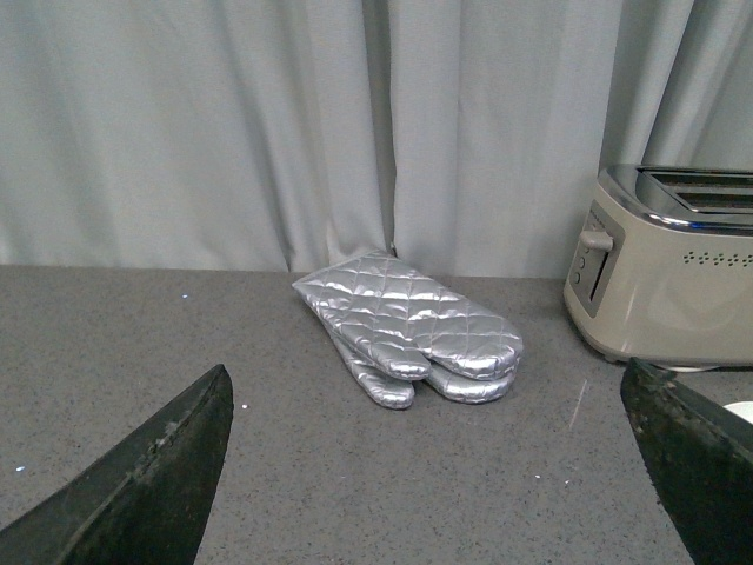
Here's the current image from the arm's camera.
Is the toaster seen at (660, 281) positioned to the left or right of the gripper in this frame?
Right.
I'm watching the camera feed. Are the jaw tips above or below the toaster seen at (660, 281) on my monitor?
Below.
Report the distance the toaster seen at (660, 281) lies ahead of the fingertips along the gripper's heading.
0.322 m.
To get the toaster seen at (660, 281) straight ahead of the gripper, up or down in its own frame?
Down.
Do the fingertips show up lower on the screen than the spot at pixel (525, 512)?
No.
